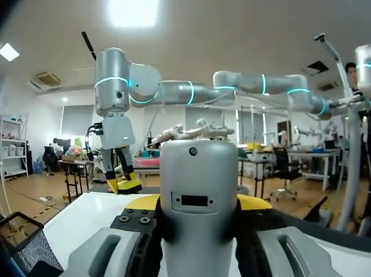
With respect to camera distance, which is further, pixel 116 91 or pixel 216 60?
pixel 216 60

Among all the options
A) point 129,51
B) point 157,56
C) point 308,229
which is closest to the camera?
point 308,229

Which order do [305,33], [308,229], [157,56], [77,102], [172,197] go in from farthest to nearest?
[77,102] → [157,56] → [305,33] → [308,229] → [172,197]

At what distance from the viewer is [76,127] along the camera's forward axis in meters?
4.269

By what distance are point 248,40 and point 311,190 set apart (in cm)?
305.6

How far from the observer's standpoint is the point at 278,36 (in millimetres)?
1557

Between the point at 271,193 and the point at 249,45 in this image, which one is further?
the point at 271,193

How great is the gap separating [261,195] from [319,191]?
1325mm

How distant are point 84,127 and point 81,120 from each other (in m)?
0.287

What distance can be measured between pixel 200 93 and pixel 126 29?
203.9cm

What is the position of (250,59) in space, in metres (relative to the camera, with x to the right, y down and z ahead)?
(1.252, -1.606, 2.393)

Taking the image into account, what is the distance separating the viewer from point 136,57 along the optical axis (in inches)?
96.57

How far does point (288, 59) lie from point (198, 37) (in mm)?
1893

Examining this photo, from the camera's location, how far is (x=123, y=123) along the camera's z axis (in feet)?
1.152

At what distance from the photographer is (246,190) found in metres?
2.004

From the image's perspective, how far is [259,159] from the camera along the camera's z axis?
204.6 centimetres

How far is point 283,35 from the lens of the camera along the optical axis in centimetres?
149.4

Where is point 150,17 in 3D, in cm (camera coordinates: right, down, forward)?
(-52.1, -156.6, 137.8)

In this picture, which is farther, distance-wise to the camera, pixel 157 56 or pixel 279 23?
pixel 157 56

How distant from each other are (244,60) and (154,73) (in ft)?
9.164

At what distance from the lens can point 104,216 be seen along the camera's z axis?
0.332 metres

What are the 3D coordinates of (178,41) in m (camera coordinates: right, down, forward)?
(-0.151, -1.610, 2.025)

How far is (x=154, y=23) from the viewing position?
1.580 metres
